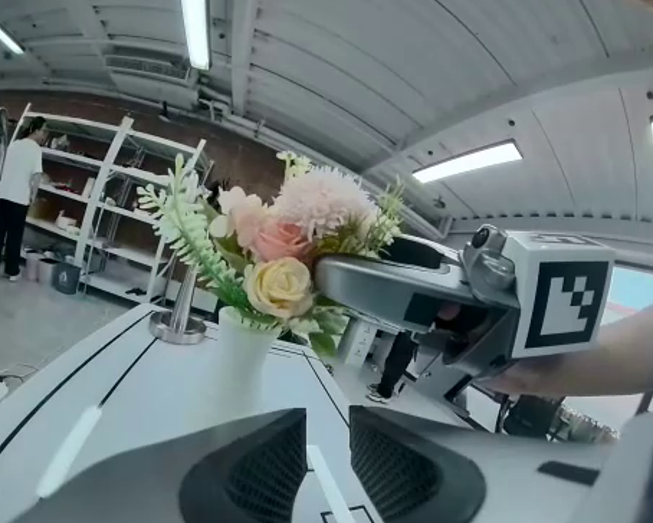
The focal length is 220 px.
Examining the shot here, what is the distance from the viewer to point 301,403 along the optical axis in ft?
1.347

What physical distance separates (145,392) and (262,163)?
314.6cm

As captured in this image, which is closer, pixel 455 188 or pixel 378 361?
pixel 455 188

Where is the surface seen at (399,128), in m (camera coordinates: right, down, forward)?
(0.782, -1.484, 2.201)

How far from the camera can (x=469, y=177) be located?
7.807 feet

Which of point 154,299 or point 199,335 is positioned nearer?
point 199,335

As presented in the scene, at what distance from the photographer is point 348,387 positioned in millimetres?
2325

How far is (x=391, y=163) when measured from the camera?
257.0cm

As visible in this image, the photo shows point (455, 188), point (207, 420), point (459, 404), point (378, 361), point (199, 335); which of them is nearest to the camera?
point (459, 404)

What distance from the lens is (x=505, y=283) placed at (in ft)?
0.326

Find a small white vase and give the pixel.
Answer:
[242,357]

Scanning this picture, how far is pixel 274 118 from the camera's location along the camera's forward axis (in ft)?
9.129

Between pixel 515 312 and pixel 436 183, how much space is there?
10.809 feet

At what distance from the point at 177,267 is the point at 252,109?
7.794ft

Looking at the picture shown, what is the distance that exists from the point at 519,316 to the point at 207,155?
339.7 centimetres

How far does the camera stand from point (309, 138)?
301.5cm

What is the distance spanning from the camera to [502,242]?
120 mm

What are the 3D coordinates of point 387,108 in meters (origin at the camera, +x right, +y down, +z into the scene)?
(0.605, -1.570, 1.988)
